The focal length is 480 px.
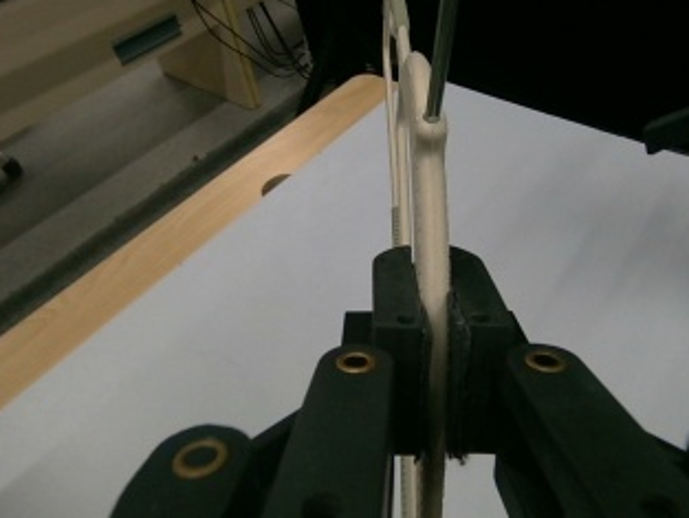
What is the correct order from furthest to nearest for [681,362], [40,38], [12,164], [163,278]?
[12,164] → [40,38] → [163,278] → [681,362]

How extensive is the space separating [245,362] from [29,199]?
5.107 ft

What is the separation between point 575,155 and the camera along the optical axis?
0.486m

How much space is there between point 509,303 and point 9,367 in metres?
0.442

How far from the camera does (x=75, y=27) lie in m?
1.251

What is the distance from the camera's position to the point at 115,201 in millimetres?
1528

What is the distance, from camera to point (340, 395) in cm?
6.6

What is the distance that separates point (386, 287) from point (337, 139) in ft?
1.604

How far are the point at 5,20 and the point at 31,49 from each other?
0.245 ft

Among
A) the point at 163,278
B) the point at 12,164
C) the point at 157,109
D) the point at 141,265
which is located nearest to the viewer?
the point at 163,278

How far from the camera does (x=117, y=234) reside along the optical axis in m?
1.437

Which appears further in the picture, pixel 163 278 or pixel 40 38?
pixel 40 38

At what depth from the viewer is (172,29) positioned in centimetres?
142.7

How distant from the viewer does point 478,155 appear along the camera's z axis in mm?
508

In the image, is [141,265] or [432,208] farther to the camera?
[141,265]

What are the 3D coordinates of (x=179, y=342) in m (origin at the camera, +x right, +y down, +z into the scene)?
(-0.138, 0.070, 0.411)

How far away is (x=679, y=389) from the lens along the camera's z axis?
320mm

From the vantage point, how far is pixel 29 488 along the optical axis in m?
0.350

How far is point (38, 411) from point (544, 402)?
43.3cm

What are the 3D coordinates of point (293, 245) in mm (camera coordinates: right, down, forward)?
(-48, -13, 463)

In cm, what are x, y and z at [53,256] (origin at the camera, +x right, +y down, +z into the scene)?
(-82.5, -0.7, 140.9)

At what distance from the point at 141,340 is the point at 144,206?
3.911 feet
